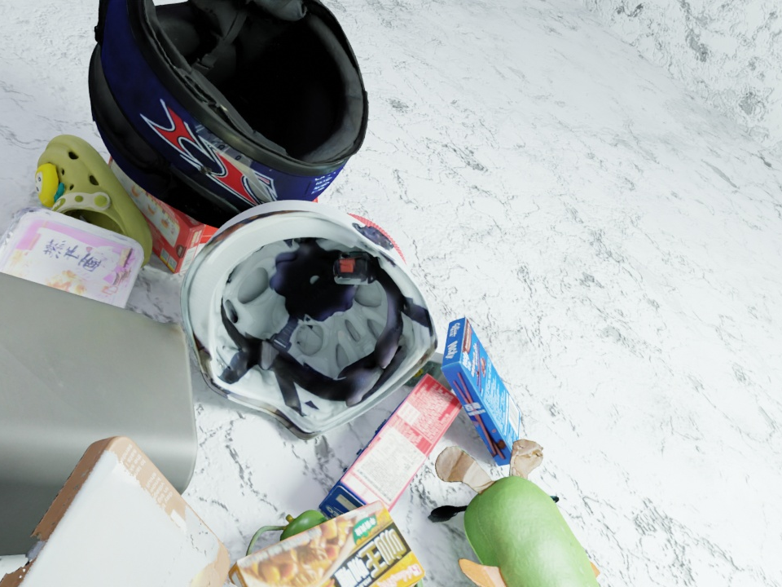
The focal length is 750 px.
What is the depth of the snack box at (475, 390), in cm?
85.3
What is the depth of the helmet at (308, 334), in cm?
76.8
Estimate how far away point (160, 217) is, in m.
0.872
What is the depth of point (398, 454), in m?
0.751
